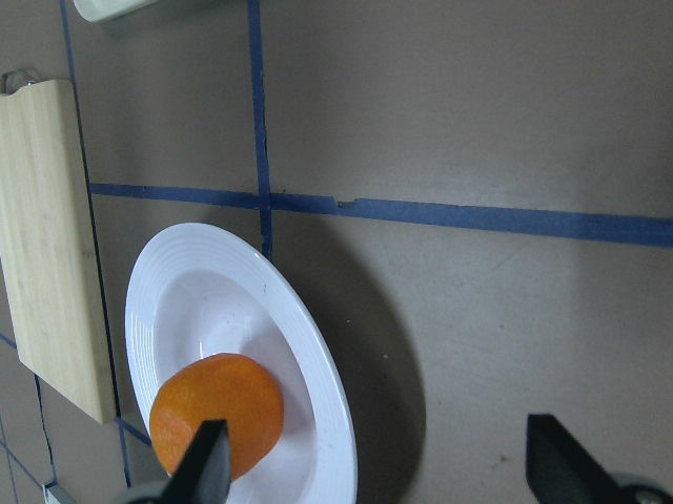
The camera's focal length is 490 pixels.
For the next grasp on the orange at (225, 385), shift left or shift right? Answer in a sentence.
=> To line up with the orange at (225, 385), the gripper must shift left.
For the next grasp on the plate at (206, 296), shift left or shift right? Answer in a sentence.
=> To line up with the plate at (206, 296), the gripper must shift left.
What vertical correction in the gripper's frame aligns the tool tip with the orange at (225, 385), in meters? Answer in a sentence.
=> The TCP, moving up or down in the gripper frame to center on the orange at (225, 385), needs to go 0.031 meters down.
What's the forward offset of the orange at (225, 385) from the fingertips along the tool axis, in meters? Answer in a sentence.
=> The forward offset of the orange at (225, 385) from the gripper's fingertips along the approach axis is 0.113 meters.
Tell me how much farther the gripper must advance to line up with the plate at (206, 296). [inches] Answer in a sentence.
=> The forward distance from the fingertips along the approach axis to the plate at (206, 296) is 6.4 inches.
